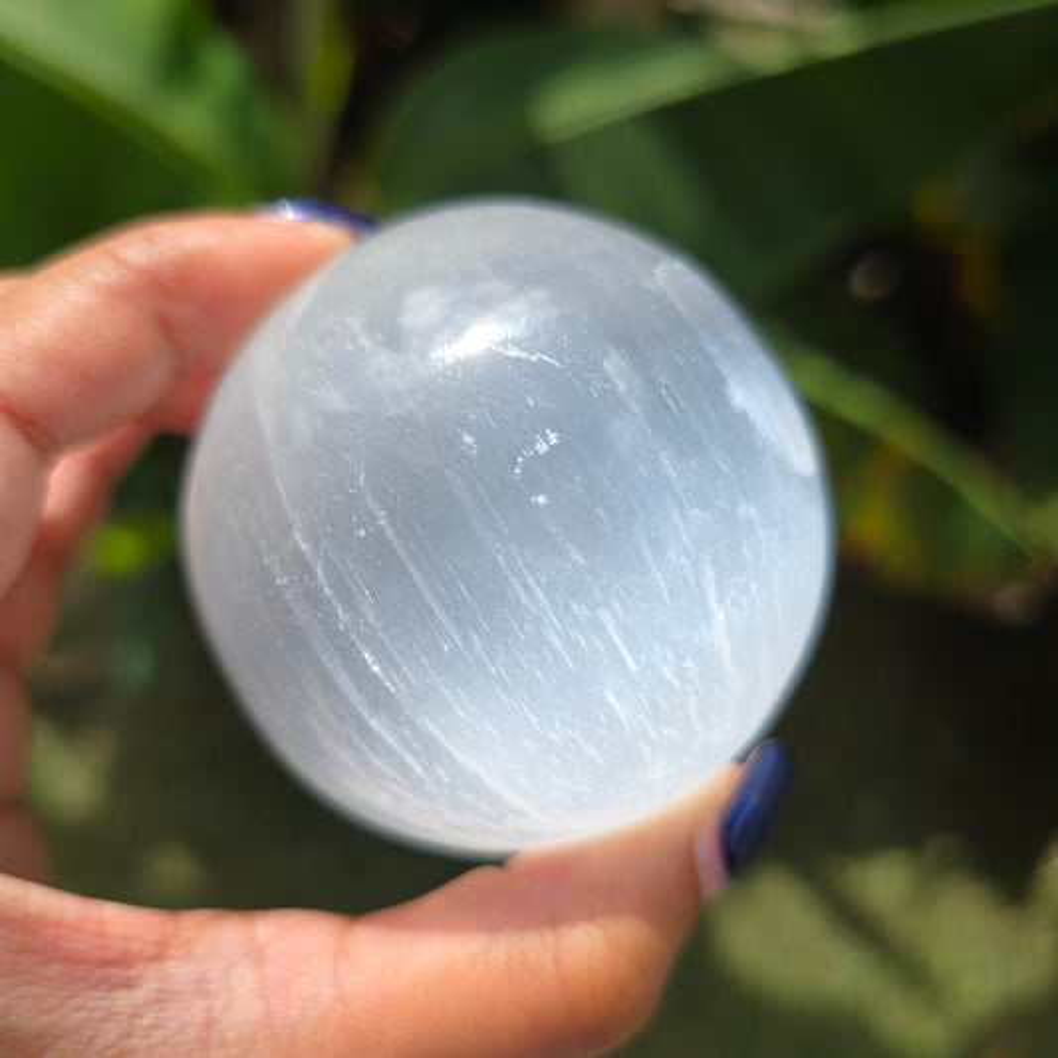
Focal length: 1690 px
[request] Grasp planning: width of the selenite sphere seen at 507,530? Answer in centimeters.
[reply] It's about 6.4 centimeters across.
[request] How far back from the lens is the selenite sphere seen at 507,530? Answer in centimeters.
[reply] Somewhere near 16.1 centimeters.
